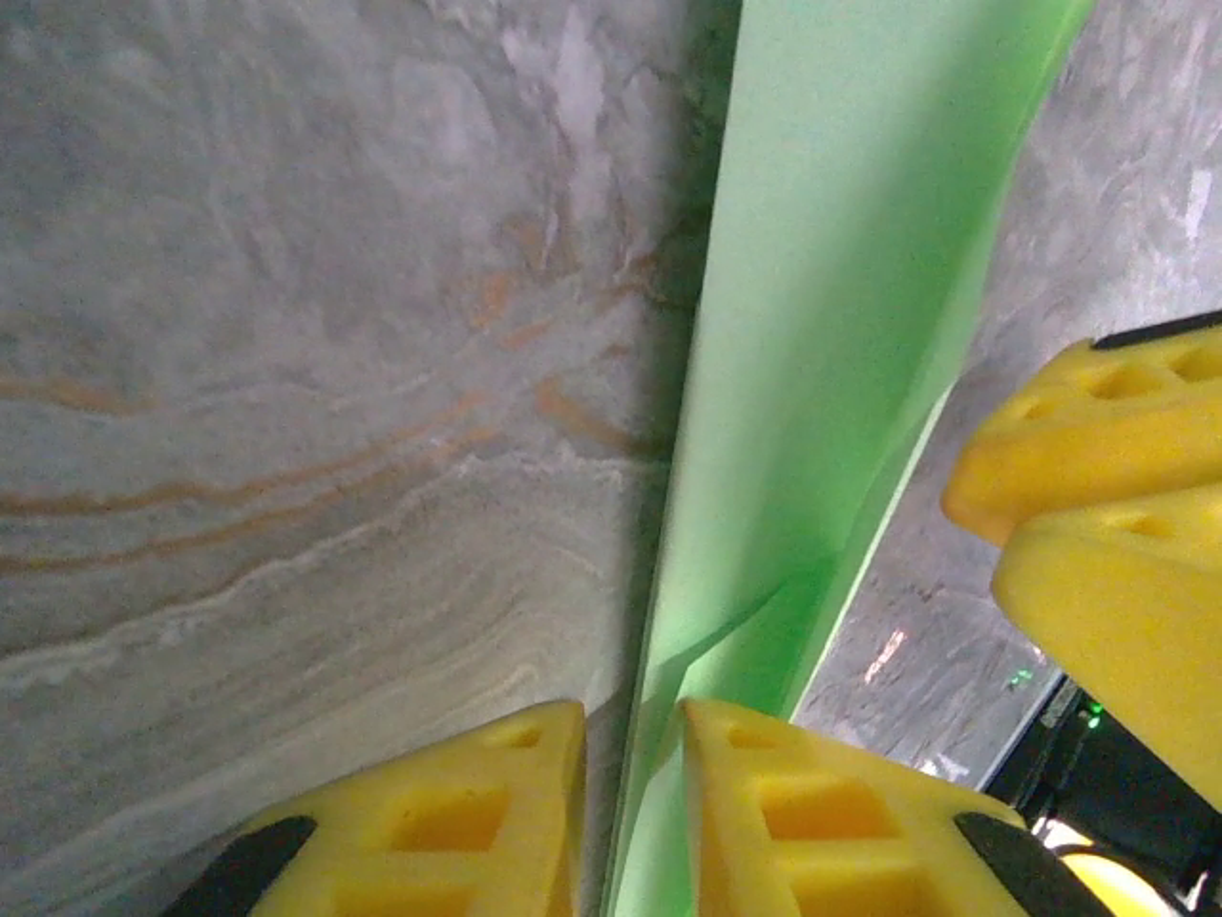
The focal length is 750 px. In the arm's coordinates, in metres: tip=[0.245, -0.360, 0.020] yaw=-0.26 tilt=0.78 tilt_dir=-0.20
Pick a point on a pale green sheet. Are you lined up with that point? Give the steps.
Pale green sheet: pixel (881, 113)
Where the gripper would land if lowered vertically: (600, 718)
Gap right in the picture ≈ 0.045 m
Gap up in the picture ≈ 0.071 m
Picture right, in the arm's axes = (cos(yaw), sin(yaw)) = (cos(-0.26), sin(-0.26)) = (0.966, -0.257)
Picture up, in the arm's axes = (-sin(yaw), cos(yaw)) = (0.257, 0.966)
Move = gap right × picture right + gap up × picture up = 0.045 × (0.966, -0.257) + 0.071 × (0.257, 0.966) = (0.062, 0.057) m
Goal = tip + move = (0.245, -0.360) + (0.062, 0.057) = (0.307, -0.303) m
Distance to move = √(0.062² + 0.057²) = 0.084 m
Lined up (within 0.02 m)? 0.084 ≥ 0.02, so no
